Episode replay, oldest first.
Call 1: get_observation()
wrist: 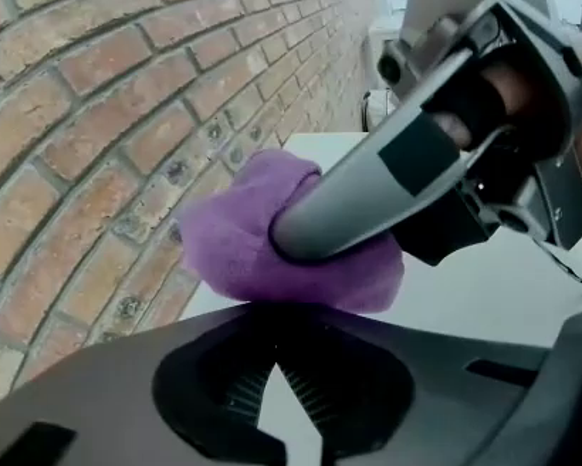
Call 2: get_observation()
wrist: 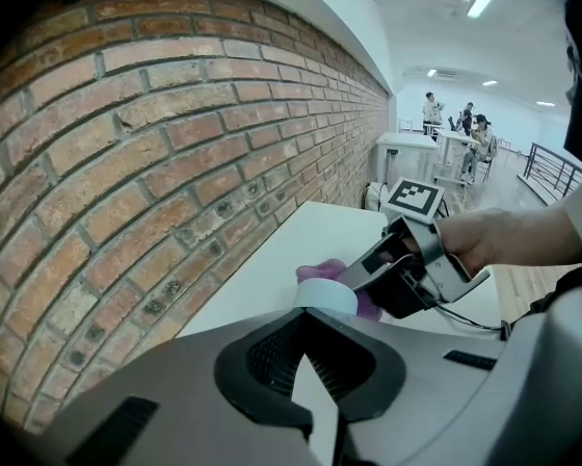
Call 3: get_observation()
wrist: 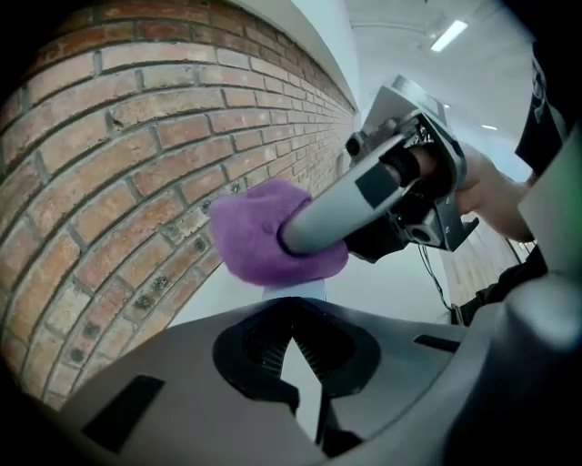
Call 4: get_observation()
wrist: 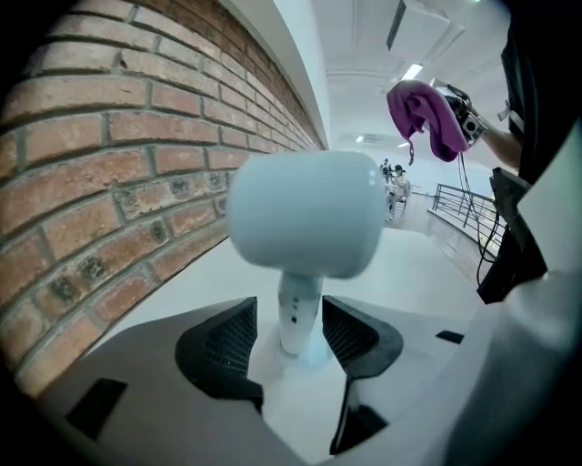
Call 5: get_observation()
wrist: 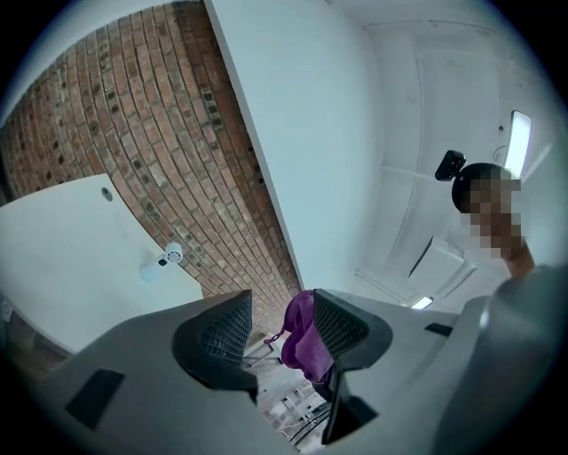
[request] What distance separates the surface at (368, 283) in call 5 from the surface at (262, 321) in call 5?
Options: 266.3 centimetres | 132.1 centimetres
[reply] 266.3 centimetres
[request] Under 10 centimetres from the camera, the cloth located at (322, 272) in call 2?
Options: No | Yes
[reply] No
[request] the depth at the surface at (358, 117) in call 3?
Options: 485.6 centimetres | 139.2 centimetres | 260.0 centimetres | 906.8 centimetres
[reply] 260.0 centimetres
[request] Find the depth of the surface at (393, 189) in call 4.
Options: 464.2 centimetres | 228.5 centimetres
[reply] 228.5 centimetres
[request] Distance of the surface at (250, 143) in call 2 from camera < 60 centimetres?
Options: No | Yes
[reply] Yes
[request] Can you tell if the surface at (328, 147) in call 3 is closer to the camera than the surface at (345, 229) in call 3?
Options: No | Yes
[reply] No
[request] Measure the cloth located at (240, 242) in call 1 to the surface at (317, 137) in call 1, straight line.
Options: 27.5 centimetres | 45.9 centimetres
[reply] 45.9 centimetres
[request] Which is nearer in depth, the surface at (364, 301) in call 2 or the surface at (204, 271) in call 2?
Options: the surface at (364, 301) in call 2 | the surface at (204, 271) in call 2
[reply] the surface at (364, 301) in call 2
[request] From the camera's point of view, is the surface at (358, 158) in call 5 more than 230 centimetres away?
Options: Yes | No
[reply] No
